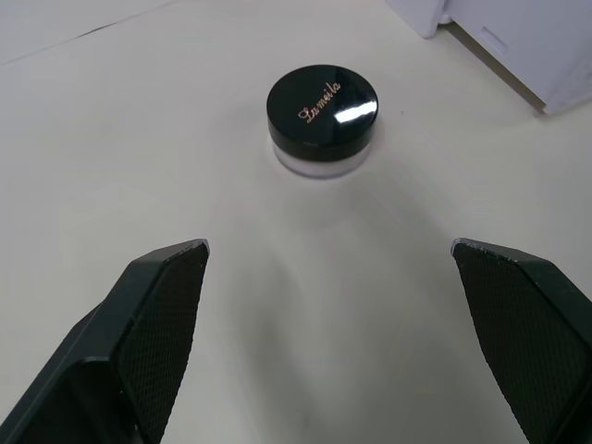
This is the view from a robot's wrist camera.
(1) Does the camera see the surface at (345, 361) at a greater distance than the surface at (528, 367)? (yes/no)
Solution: yes
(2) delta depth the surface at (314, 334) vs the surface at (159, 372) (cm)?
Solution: 7.6
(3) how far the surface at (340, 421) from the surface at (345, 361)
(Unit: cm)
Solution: 2.0
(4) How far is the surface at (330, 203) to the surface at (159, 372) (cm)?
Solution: 12.2
